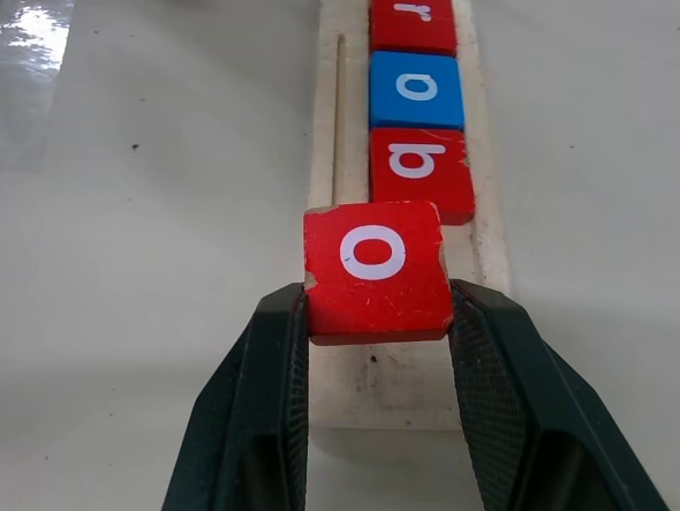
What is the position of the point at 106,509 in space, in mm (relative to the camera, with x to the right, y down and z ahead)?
(-55, 60, 105)

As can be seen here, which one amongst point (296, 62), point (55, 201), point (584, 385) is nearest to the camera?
point (584, 385)

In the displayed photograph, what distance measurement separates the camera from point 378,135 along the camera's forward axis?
14.6 centimetres

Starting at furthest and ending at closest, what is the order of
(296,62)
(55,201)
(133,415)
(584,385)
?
(296,62) > (55,201) > (133,415) > (584,385)

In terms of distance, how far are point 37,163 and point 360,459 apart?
0.134m

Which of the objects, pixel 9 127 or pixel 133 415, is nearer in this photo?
pixel 133 415

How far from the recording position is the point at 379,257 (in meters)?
0.095

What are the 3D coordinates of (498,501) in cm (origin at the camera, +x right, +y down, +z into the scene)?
(2.4, 3.7, 7.0)

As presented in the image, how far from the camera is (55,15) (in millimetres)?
170

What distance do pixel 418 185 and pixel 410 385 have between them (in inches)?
2.32

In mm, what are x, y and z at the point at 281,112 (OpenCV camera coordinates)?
(-20, -50, 158)

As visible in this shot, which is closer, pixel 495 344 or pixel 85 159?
pixel 495 344

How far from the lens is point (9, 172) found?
142 mm

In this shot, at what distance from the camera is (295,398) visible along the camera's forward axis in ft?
0.220

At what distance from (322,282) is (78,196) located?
94 mm

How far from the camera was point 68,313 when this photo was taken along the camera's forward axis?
0.124 metres

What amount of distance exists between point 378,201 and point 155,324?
0.072 meters

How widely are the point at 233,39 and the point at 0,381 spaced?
5.35 inches

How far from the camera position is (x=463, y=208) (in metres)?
0.137

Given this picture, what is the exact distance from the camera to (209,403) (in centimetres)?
6.4

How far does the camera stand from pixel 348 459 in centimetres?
11.2

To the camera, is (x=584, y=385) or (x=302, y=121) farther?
(x=302, y=121)

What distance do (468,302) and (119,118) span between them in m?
0.133
